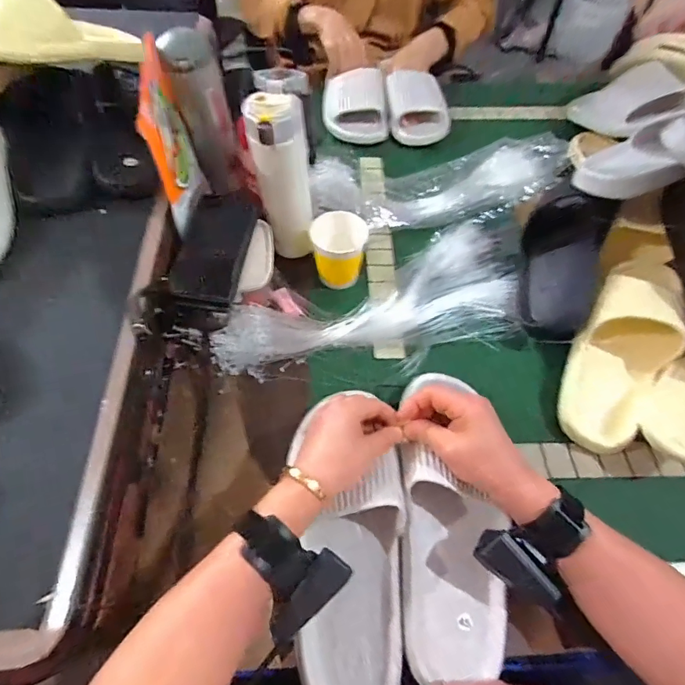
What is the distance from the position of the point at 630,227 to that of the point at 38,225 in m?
0.72

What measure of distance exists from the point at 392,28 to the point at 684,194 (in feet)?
2.22

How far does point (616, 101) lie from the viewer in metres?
0.68

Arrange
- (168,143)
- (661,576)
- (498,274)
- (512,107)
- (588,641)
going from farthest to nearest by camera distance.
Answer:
(512,107) > (498,274) > (168,143) > (588,641) > (661,576)

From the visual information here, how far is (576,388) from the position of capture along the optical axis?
1.676 feet

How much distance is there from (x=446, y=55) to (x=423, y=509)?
0.81m

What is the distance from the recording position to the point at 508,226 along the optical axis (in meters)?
0.65

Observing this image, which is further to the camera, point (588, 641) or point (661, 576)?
point (588, 641)

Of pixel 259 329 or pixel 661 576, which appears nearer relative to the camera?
pixel 661 576

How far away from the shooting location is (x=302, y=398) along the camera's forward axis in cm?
53.0

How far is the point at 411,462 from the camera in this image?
425 mm

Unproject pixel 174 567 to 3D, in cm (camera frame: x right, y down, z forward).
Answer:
(-16.1, 21.5, 42.1)

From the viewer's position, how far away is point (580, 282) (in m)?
0.52

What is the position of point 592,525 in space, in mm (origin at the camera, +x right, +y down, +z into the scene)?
(211, 154, 369)

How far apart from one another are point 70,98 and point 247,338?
376 millimetres

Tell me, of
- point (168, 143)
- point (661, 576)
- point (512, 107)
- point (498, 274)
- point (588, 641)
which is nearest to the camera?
point (661, 576)

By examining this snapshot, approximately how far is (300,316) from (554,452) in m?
0.34

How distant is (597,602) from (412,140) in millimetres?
699

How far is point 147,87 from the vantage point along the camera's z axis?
459 mm

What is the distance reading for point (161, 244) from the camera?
507 millimetres

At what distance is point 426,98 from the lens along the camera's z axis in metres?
0.78

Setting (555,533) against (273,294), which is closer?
(555,533)

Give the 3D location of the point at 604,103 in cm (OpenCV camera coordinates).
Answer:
(41.8, -38.1, 70.1)
